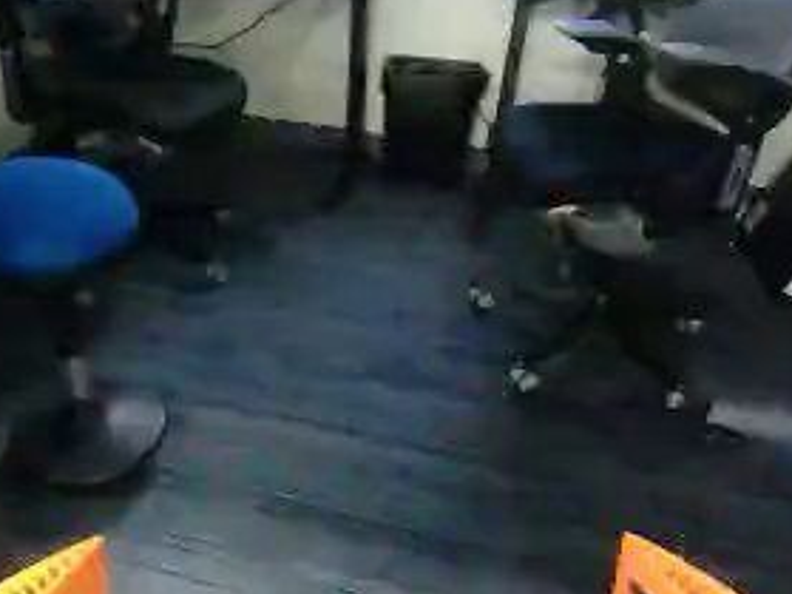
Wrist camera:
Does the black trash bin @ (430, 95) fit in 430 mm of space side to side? yep
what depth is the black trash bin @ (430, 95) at 238.6 cm
